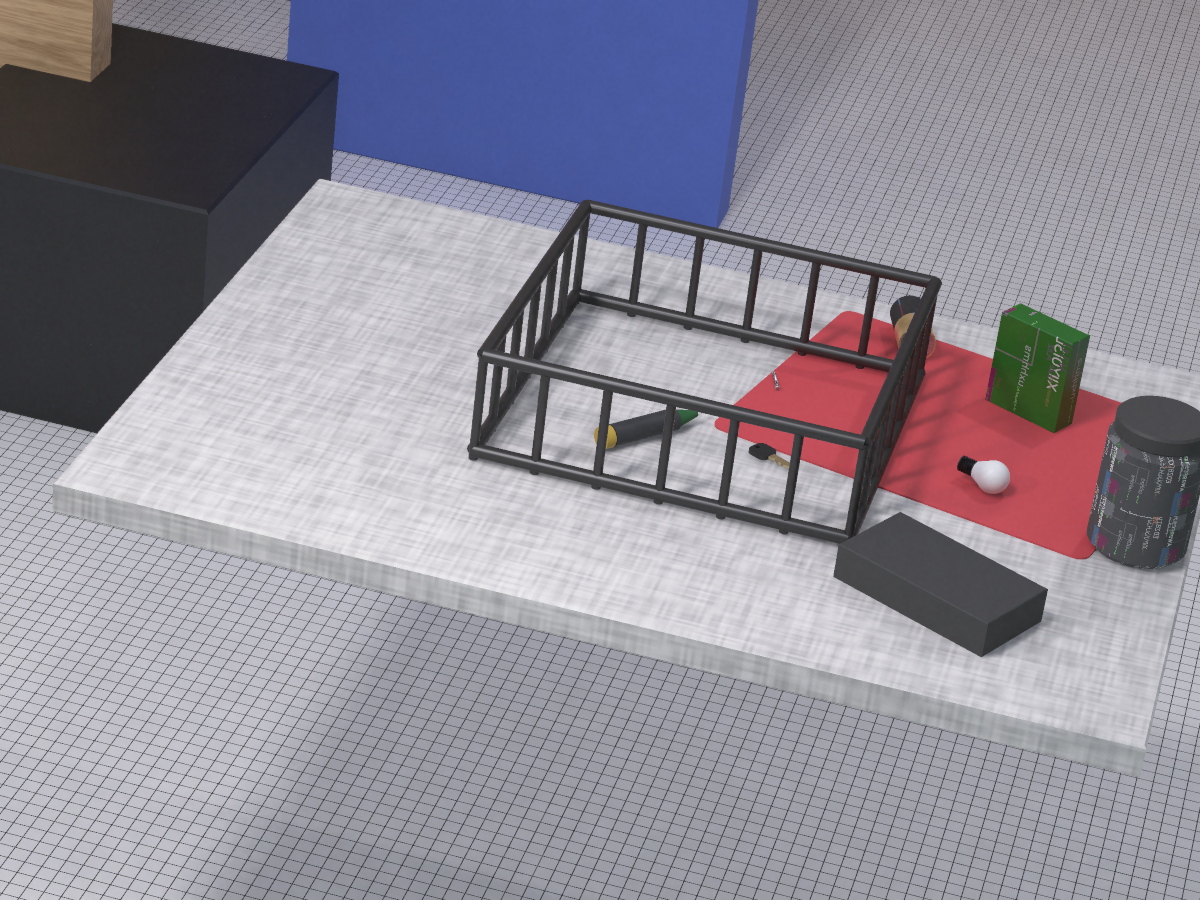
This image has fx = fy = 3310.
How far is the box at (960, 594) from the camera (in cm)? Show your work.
Real span ≈ 15.1 cm
Opposite edges: (853, 537), (1026, 629)
Apparent span = √((1026 - 853)² + (629 - 537)²) = 196 px
Depth = focal length × real span / apparent span = 3310 × 15.1 / 196 = 255.0 cm
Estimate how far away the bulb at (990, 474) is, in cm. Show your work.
Real span ≈ 4.1 cm
Opposite edges: (968, 457), (1006, 487)
Apparent span = √((1006 - 968)² + (487 - 457)²) = 48 px
Depth = focal length × real span / apparent span = 3310 × 4.1 / 48 = 282.7 cm
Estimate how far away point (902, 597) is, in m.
2.498
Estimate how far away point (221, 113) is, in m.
3.936
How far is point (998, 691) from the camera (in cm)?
242.7
